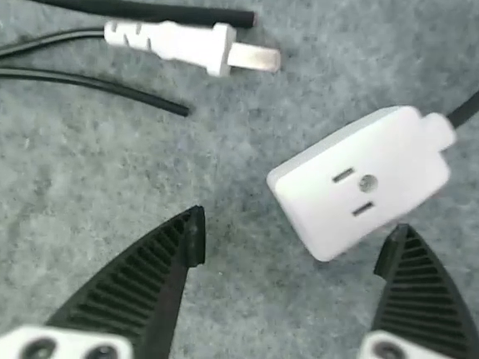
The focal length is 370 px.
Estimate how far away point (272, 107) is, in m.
0.127
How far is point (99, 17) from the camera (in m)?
0.121
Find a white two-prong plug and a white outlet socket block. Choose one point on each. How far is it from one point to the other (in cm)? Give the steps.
White two-prong plug: pixel (180, 42), depth ≈ 10.6 cm
White outlet socket block: pixel (359, 179), depth ≈ 11.0 cm
Offset across the image ≈ 6.5 cm
Depth offset = 11.0 - 10.6 = 0.4 cm
Total distance = √(offset across the image² + depth offset²) = √(6.5² + 0.4²) = 6.5 cm
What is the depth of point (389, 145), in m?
0.111
